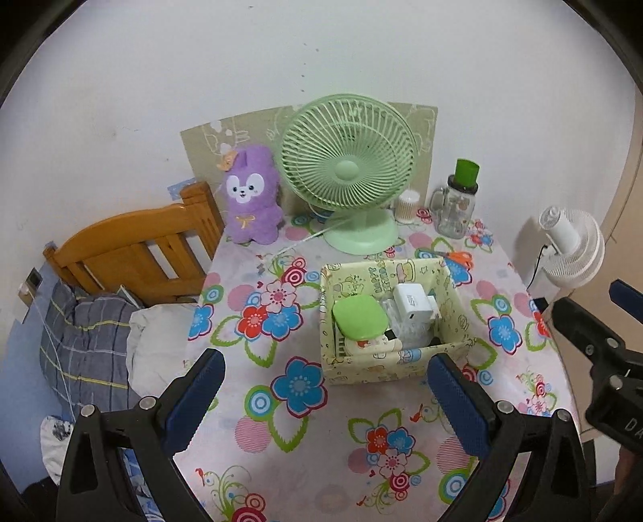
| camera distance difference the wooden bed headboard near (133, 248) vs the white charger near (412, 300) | 28.2 cm. |
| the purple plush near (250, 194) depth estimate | 48.9 cm. |
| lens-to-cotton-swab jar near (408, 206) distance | 53.9 cm. |
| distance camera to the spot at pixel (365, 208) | 42.2 cm. |
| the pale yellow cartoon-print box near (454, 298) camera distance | 32.0 cm. |
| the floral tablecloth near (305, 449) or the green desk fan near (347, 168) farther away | The green desk fan. |
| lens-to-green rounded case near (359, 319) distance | 36.0 cm. |
